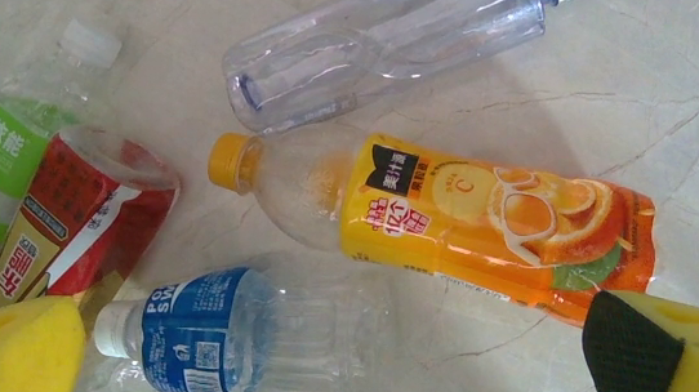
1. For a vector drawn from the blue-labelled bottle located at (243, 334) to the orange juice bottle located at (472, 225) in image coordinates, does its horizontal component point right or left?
right
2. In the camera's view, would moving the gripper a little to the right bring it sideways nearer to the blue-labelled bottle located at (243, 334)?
no
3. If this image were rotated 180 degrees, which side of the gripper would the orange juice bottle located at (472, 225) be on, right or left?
left
